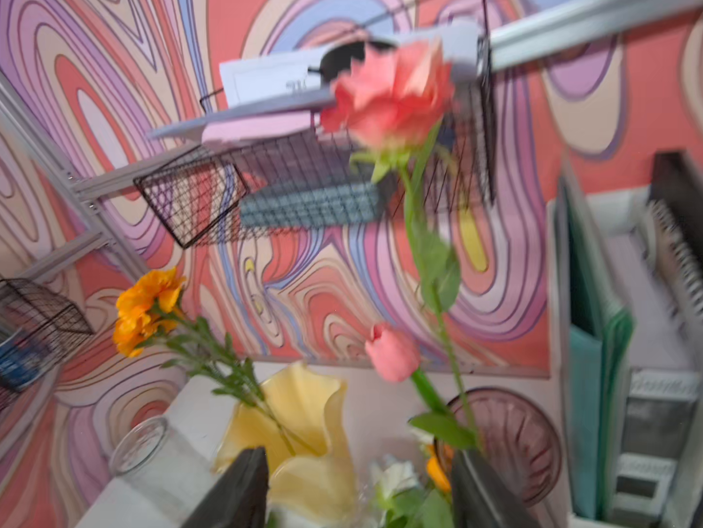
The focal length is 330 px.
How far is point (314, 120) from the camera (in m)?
0.27
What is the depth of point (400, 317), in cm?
62.1
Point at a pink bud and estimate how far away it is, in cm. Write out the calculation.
Pixel: (392, 351)
Opposite edges: (371, 333), (411, 373)
Apparent span = √((411 - 371)² + (373 - 333)²) = 57 px
Real span ≈ 4.4 cm
Distance from the camera = focal length · real span / apparent span = 330 · 4.4 / 57 = 25.5 cm
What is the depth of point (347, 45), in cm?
28.5
